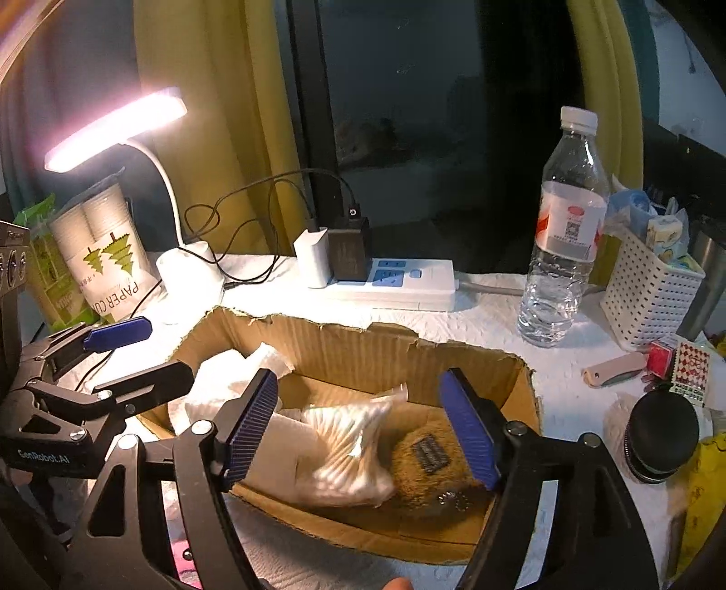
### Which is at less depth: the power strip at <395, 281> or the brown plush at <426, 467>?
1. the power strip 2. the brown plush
2

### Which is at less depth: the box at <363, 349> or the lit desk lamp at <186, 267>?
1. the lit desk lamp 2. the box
2

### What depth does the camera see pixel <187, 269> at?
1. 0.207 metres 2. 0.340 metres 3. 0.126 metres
2

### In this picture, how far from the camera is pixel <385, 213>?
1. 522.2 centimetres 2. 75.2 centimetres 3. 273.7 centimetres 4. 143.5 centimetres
2

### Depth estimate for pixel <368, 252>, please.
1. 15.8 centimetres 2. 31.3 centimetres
2

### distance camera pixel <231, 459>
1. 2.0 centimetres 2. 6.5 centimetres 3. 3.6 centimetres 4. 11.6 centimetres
2

